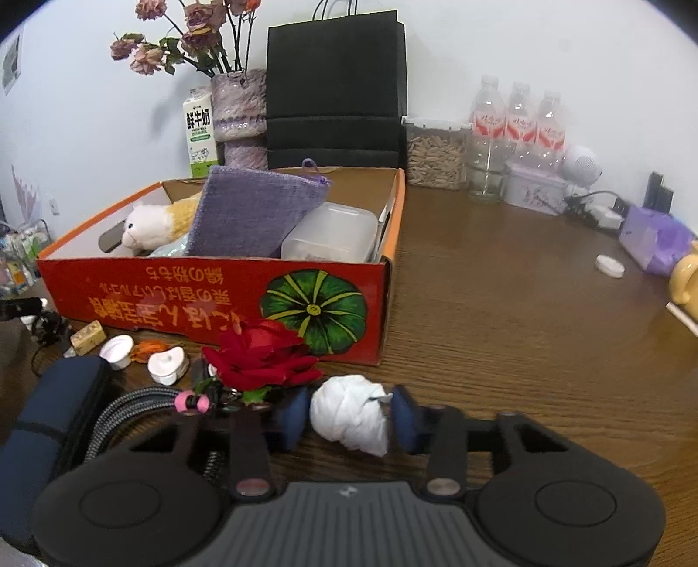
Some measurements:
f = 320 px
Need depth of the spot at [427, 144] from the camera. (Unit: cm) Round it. It's about 48 cm away.
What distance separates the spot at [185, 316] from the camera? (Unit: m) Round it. Estimated at 0.19 m.
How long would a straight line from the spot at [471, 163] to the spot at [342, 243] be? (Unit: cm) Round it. It's about 36 cm.
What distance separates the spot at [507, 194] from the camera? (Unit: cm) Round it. Close to 47 cm.
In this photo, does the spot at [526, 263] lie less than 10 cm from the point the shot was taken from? no
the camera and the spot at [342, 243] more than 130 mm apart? yes
